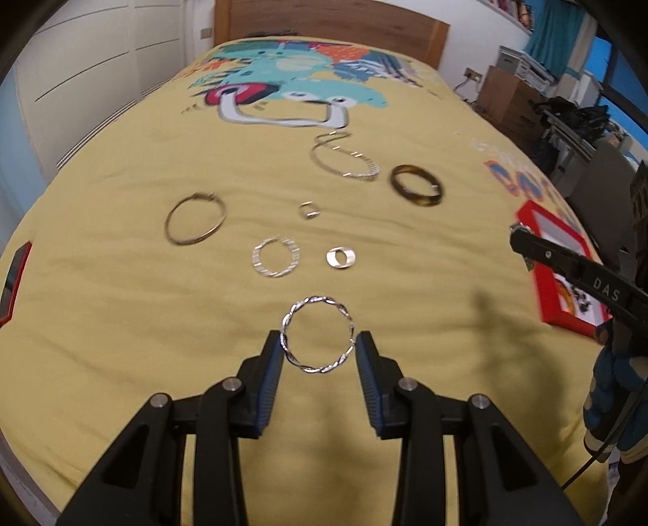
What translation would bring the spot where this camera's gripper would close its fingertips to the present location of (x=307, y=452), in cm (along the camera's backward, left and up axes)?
(-0.9, 0.9, -8.9)

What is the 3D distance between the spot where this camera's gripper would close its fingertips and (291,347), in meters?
0.059

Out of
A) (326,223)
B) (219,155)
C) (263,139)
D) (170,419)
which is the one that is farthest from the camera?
(263,139)

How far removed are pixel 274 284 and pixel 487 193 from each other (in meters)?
0.360

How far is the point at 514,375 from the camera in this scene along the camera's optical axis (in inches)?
6.79

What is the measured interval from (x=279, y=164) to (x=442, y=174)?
0.241 metres

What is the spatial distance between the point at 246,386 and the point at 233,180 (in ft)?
0.839

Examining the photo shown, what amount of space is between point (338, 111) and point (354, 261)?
355 mm

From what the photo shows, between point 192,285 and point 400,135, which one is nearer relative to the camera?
point 192,285

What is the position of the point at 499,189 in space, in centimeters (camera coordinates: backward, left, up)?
(-34.3, -31.9, 14.8)

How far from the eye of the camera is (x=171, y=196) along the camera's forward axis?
0.829 feet

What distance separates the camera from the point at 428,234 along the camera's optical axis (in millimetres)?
255

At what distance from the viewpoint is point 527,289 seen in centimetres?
23.2

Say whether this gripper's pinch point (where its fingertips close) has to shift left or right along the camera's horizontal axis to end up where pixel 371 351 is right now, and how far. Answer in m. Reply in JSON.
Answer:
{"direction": "right", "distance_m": 0.022}

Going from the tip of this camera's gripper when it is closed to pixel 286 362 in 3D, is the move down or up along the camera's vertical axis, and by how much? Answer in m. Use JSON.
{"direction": "down", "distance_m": 0.032}

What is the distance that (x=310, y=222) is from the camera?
24.6cm

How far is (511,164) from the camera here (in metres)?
0.445

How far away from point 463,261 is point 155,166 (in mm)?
431

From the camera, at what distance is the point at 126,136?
36.0 cm

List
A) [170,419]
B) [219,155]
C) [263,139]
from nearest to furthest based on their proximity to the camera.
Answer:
[170,419] < [219,155] < [263,139]

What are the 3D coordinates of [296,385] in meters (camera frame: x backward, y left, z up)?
(-0.166, 0.018, -0.081)

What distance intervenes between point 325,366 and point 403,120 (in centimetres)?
51.1

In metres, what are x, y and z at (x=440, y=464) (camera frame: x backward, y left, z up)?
(-0.043, -0.030, -0.048)

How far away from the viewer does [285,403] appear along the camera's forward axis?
15.7 cm

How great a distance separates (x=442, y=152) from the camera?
14.69 inches

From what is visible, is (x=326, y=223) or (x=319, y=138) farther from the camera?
(x=319, y=138)

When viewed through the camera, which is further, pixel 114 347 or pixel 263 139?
pixel 263 139
